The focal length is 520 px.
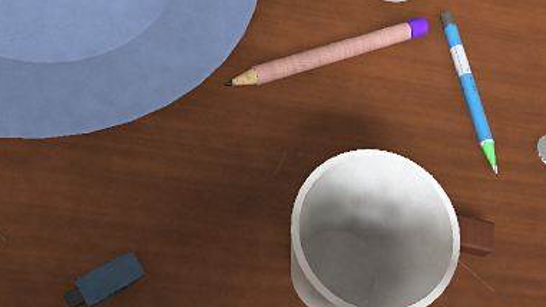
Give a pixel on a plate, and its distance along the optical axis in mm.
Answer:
(55,22), 318 mm

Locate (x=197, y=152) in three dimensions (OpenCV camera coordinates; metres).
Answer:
(-0.041, 0.000, 0.298)

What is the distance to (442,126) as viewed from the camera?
1.057 ft

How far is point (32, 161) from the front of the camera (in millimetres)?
287

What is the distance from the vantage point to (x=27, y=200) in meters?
0.278

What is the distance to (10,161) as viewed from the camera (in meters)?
0.286

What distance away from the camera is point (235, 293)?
0.268m

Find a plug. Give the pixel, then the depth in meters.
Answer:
(105, 281), 0.260 meters

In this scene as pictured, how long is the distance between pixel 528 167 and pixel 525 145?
0.050ft

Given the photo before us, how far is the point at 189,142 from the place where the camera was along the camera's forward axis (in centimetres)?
30.0

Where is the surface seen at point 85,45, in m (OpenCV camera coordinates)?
(-0.104, -0.060, 0.314)

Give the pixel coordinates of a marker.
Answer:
(330, 53)

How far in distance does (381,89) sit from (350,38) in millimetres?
41

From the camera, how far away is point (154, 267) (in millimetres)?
270

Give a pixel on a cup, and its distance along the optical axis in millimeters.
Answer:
(371,237), 273 millimeters

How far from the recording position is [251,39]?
0.333 metres

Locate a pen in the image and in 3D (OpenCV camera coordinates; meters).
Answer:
(469,86), at (0.126, -0.043, 0.327)
